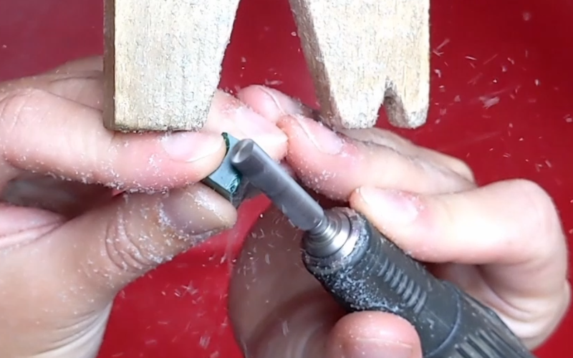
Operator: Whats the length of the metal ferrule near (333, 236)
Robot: 17 millimeters.
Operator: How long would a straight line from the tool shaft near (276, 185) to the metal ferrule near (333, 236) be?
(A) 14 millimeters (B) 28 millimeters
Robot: B
